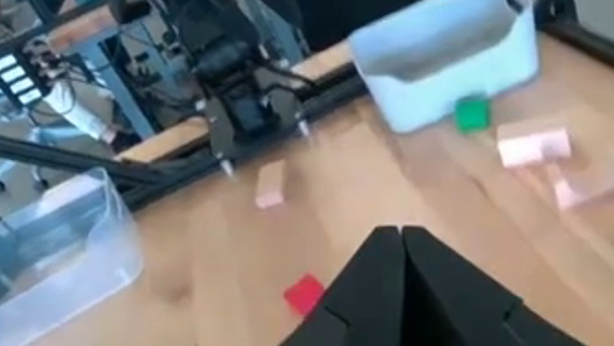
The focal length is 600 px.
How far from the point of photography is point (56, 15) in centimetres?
196.6

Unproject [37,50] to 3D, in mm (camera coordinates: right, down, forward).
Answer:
(-869, -398, 1967)

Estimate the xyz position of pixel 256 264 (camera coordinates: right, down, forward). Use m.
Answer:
(-0.048, 0.088, 0.591)

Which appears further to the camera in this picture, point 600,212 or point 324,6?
point 324,6

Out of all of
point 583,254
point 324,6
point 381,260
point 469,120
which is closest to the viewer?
point 381,260

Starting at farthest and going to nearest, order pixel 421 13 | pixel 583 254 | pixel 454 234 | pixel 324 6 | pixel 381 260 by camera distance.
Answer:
pixel 324 6, pixel 421 13, pixel 454 234, pixel 583 254, pixel 381 260

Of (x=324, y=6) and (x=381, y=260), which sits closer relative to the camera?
(x=381, y=260)

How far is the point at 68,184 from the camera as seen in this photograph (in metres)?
0.712

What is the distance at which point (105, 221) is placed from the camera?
62.9cm

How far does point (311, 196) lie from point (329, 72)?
9.58 inches

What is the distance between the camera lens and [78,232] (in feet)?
2.402

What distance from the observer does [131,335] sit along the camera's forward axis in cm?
58.8

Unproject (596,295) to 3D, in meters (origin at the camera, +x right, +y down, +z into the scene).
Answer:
(0.203, 0.086, 0.403)

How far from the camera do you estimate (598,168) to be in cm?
48.3

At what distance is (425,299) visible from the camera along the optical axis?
0.284 ft

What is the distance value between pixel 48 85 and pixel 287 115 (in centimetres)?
153.8

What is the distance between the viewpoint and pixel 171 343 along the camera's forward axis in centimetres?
55.3

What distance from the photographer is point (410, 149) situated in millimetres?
630

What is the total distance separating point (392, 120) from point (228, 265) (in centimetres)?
23.5

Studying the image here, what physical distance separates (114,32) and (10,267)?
1261 millimetres

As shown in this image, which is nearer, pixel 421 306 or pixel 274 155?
pixel 421 306

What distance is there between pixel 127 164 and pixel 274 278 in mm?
295

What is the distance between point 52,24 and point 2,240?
140.7cm
